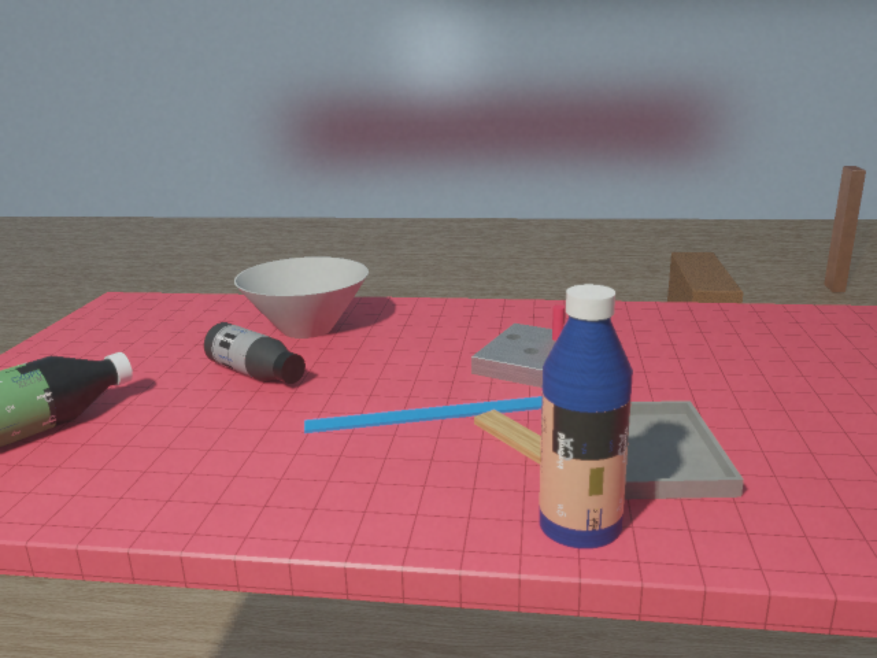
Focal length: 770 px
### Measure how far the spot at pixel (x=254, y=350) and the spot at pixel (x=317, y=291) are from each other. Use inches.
About 8.1 in.

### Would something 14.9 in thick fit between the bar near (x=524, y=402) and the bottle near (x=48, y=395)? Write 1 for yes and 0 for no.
0

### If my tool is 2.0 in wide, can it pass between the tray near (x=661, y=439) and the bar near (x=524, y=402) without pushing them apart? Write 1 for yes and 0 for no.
0

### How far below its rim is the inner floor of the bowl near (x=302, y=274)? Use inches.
About 2.6 in.

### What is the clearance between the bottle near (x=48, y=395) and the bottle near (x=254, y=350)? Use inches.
About 3.4 in.

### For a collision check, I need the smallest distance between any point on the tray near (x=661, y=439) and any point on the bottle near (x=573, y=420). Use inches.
About 0.4 in.

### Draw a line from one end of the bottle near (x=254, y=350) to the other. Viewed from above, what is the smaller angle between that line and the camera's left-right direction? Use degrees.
About 40 deg.

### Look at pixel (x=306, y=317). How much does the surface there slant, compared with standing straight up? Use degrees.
About 36 deg.

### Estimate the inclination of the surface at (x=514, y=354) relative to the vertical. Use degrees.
About 90 deg.

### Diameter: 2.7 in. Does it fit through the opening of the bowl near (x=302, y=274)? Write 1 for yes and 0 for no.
1

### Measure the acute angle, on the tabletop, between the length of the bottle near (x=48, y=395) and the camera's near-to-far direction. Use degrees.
About 42 deg.

